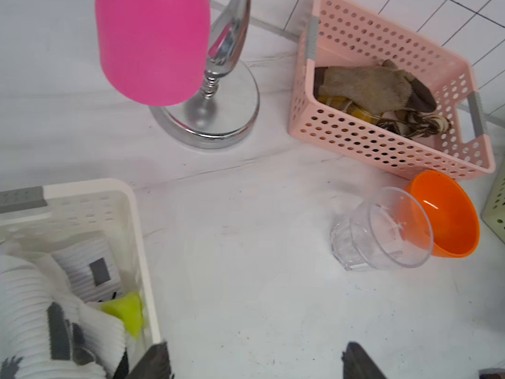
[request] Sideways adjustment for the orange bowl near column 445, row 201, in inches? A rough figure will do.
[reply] 11 inches right.
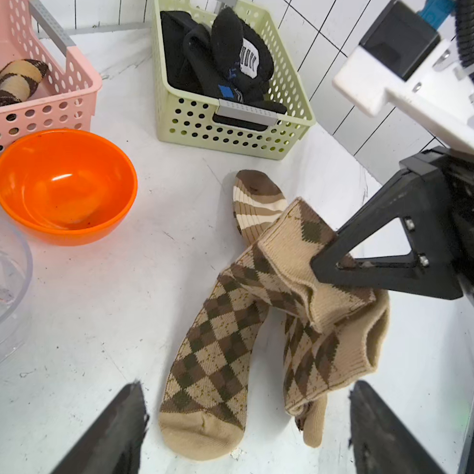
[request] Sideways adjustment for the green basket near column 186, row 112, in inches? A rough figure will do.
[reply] 2 inches left.
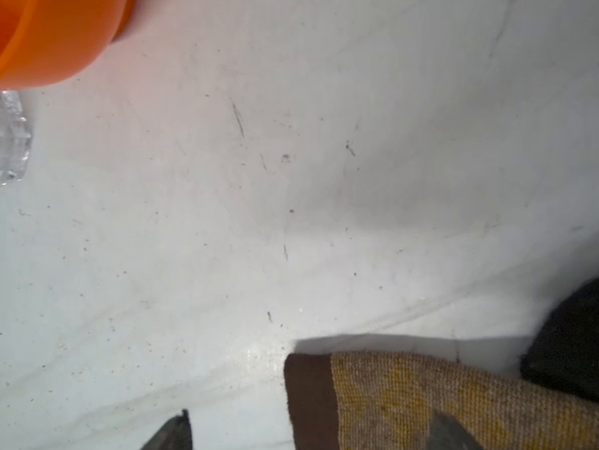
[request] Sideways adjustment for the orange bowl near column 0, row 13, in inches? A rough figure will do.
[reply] 5 inches left.
